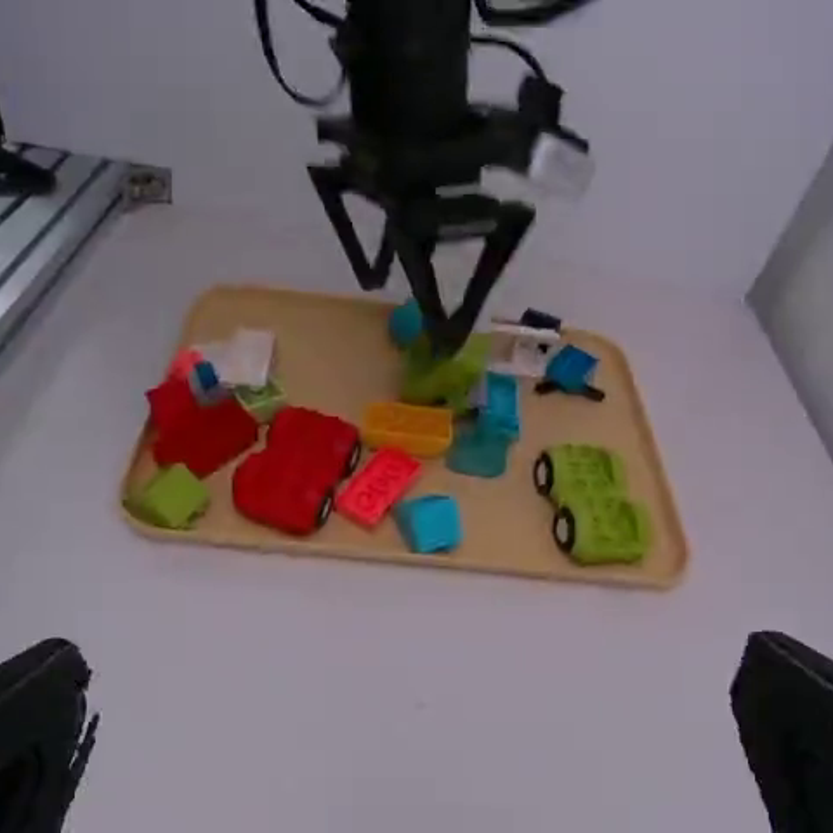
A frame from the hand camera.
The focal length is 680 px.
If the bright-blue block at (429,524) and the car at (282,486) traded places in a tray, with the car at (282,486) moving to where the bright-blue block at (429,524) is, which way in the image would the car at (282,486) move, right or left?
right
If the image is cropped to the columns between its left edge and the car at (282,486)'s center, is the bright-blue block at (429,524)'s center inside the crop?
no
